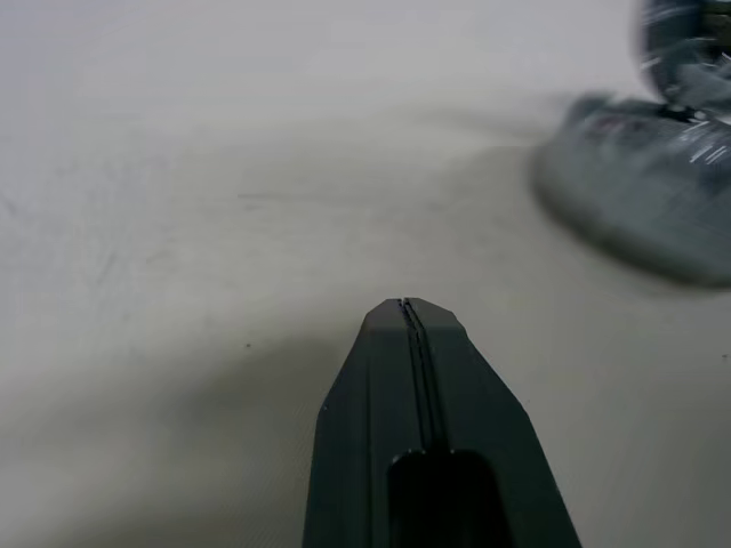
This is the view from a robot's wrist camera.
**Camera distance of the surface at x=376, y=361? Use a full sentence.**
In this image, the depth of the surface at x=376, y=361 is roughly 70 millimeters.

**What's the depth of the surface at x=693, y=107 in this frame? Use a full sentence.**
The camera is separated from the surface at x=693, y=107 by 153 millimeters.

**I'd like the distance from the camera to the surface at x=390, y=204. Use a full sentence.**
From the lens, the surface at x=390, y=204 is about 168 millimeters away.

**Quick one: depth of the surface at x=661, y=223? Use a full sentence.**
By my estimate, the surface at x=661, y=223 is 150 millimeters from the camera.

**Say the depth of the surface at x=441, y=231. Use a full sentence.**
The estimated depth of the surface at x=441, y=231 from the camera is 159 millimeters.

**Report the point-to-point distance between the surface at x=390, y=204 and the surface at x=521, y=235. Use a full sentence.**
From the surface at x=390, y=204 to the surface at x=521, y=235 it is 48 millimeters.

**The surface at x=693, y=107 is how far from the surface at x=441, y=231? Use a full sentence.**
The distance separating the surface at x=441, y=231 and the surface at x=693, y=107 is roughly 96 millimeters.

